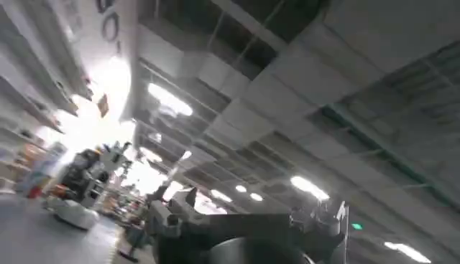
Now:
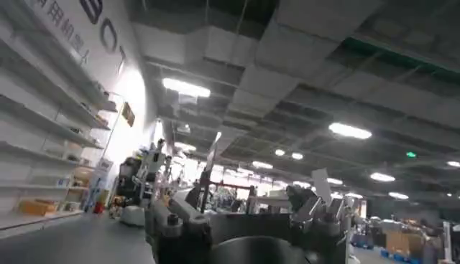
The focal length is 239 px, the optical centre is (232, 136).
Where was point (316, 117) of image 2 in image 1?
[284, 166]
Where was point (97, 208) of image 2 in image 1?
[32, 192]
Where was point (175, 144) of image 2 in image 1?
[141, 149]
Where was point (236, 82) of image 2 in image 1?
[219, 110]
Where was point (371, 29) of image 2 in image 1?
[348, 105]
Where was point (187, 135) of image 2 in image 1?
[156, 144]
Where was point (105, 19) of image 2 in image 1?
[113, 12]
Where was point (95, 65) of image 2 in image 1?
[87, 50]
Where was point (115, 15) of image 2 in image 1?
[124, 12]
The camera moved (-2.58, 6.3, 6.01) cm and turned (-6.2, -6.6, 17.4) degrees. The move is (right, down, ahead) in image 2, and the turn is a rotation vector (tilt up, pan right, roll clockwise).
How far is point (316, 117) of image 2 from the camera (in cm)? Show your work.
Same point in image 1: (284, 166)
Lens distortion: small
Corrected for the turn = (284, 166) rotated by (6.2, 6.6, -17.4) degrees = (316, 119)
Shift in y = 119 - 117 = 2 px, too small to triangulate
Depth ≈ 604.9 cm
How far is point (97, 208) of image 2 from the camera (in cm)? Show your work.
Same point in image 1: (32, 192)
Lens distortion: small
Corrected for the turn = (32, 192) rotated by (6.2, 6.6, -17.4) degrees = (98, 209)
Shift in x = 98 - 97 = 1 px, too small to triangulate
Depth ≈ 406.8 cm
